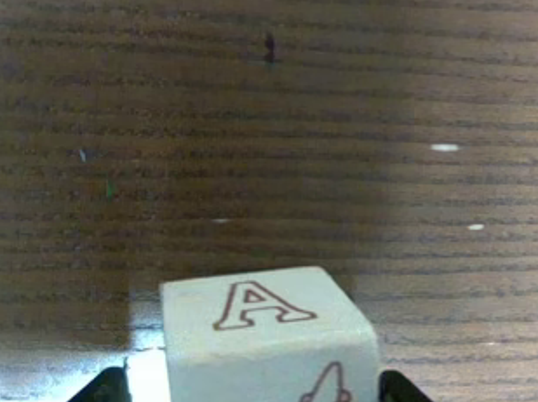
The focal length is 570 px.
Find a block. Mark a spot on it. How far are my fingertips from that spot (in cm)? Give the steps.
Where the fingertips would meet: pixel (245, 399), depth ≈ 9.5 cm
Block: pixel (272, 345), depth ≈ 7.9 cm
Ahead = object depth - fingertip depth = 7.9 - 9.5 = -1.6 cm
Right of the fingertips ≈ 0.4 cm
Down from the fingertips ≈ -1.3 cm
Total distance = sqrt(ahead^2 + right^2 + down^2) = sqrt((-1.6)^2 + 0.4^2 + (-1.3)^2) = 2.1 cm
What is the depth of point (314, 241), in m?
0.109
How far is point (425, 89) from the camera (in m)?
0.106
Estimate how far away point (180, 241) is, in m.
0.105
